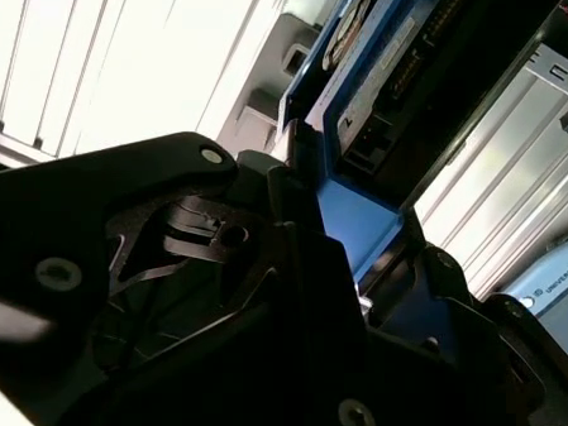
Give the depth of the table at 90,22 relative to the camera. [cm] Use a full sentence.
Along the camera's viewing axis, the table at 90,22 is 45 cm out.
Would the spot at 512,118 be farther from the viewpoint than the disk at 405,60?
yep
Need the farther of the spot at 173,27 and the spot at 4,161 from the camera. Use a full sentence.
Checking the spot at 173,27 against the spot at 4,161, the farther from the camera turns out to be the spot at 4,161.
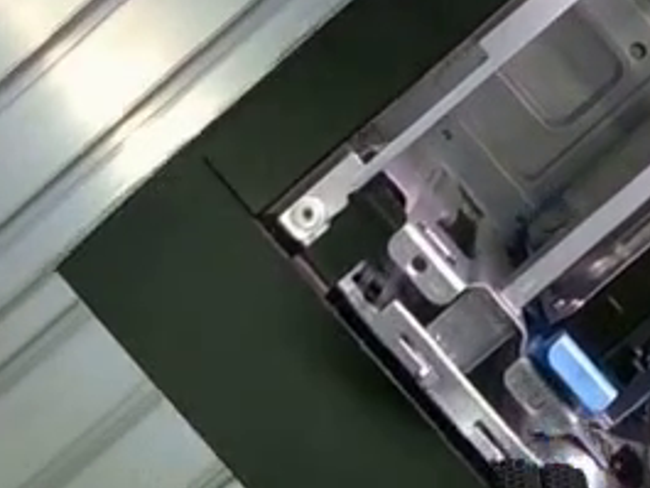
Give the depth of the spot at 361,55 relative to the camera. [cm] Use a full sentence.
Along the camera's viewing axis, the spot at 361,55 is 18 cm out.
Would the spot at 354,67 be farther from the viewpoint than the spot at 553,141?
nope
